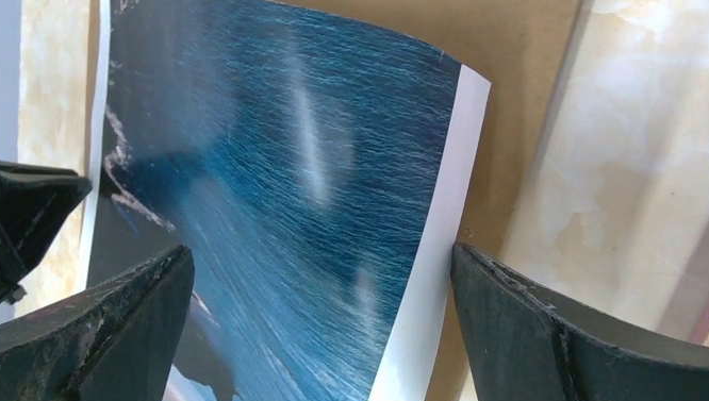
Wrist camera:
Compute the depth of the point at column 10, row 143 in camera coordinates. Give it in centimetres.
About 43.7 centimeters.
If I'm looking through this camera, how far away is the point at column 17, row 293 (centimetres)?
About 24.7 centimeters.
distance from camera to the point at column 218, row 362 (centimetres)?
About 25.3 centimeters.
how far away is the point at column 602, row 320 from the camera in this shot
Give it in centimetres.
About 9.0 centimeters.
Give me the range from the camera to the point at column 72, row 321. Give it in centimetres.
About 8.1 centimeters.
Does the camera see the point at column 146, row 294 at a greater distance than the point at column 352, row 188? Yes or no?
No.
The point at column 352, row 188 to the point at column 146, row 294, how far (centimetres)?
About 8.7 centimeters.
